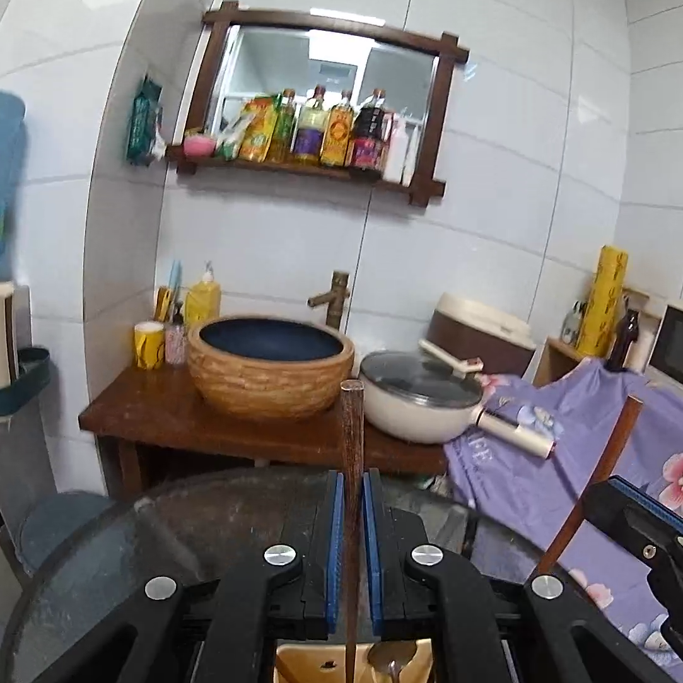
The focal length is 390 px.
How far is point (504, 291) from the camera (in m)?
1.143
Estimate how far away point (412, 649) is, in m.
0.223
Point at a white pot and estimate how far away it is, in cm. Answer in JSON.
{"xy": [419, 398], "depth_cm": 74.5}
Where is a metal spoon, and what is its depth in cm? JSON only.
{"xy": [392, 660], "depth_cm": 22.2}
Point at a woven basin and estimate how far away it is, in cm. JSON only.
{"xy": [271, 367], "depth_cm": 70.2}
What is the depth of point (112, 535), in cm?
42.2
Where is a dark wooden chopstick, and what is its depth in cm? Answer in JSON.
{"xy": [353, 461], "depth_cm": 11.9}
